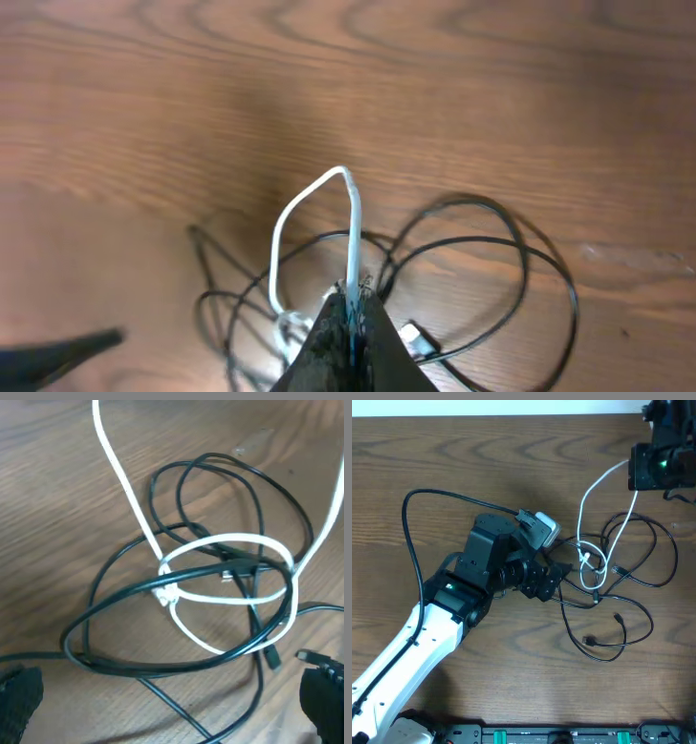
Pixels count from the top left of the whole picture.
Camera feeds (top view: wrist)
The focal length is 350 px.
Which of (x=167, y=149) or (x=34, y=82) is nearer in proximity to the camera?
(x=167, y=149)

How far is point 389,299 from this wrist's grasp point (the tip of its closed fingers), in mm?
267

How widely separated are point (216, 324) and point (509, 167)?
0.350 metres

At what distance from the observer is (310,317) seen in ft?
1.208

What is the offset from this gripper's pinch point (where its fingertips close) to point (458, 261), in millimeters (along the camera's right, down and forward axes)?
(108, 29, 239)

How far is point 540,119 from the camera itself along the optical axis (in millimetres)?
325

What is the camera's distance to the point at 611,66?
313 mm

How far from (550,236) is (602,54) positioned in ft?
0.563

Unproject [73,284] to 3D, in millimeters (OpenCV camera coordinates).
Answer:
(-353, 117, 454)

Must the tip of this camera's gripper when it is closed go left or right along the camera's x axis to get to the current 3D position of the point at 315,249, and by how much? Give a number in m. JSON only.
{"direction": "left", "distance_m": 0.030}

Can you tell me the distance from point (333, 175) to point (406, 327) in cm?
16.8

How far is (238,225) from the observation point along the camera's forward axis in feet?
1.305

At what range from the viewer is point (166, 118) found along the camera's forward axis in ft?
1.432

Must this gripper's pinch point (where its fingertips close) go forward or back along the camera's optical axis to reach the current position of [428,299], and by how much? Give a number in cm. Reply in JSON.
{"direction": "forward", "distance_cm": 24.4}

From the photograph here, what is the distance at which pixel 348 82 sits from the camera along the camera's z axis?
0.378 m

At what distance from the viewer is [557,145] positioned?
12.59 inches

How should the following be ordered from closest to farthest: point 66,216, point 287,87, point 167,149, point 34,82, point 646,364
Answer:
point 646,364, point 287,87, point 167,149, point 66,216, point 34,82

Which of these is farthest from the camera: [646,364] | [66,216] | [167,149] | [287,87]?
[66,216]

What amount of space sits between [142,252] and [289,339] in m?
0.215

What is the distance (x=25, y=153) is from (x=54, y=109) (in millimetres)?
76

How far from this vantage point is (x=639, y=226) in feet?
0.976

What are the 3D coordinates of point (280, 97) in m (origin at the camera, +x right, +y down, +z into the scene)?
(-0.073, -0.109, 0.398)

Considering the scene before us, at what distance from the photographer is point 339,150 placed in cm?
37.4

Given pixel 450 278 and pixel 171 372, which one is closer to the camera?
pixel 450 278

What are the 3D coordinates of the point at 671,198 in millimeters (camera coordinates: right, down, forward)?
(274, 4, 293)

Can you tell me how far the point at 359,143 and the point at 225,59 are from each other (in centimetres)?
19.8
